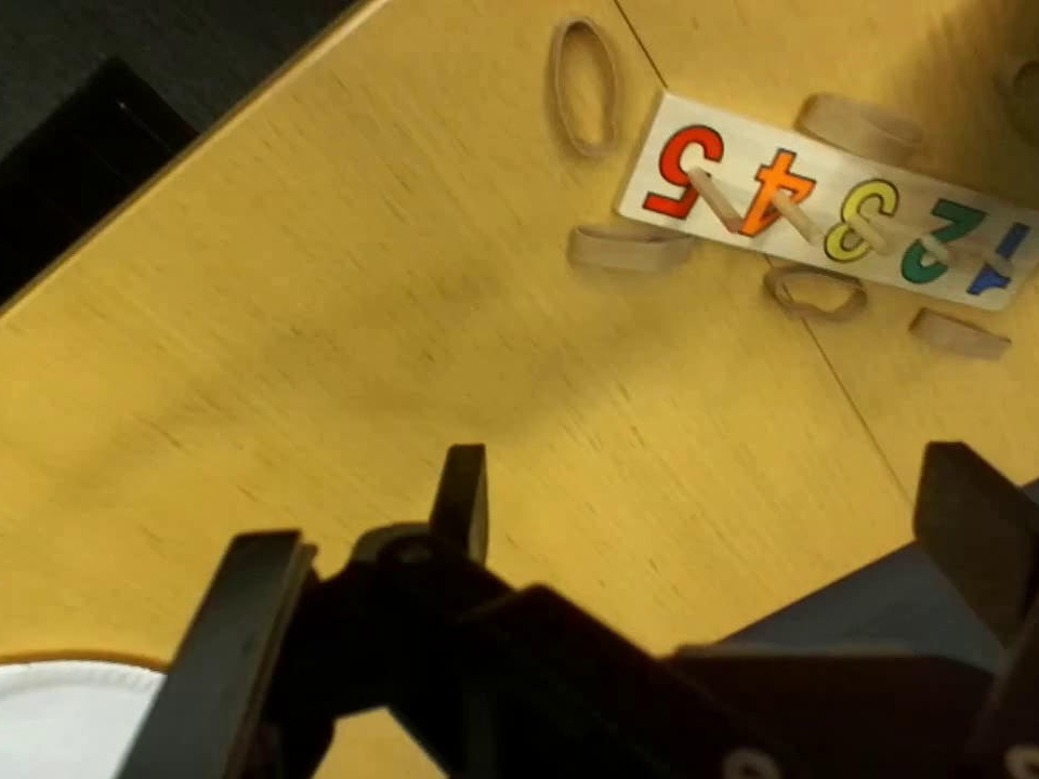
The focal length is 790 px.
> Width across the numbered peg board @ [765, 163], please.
0.051 m
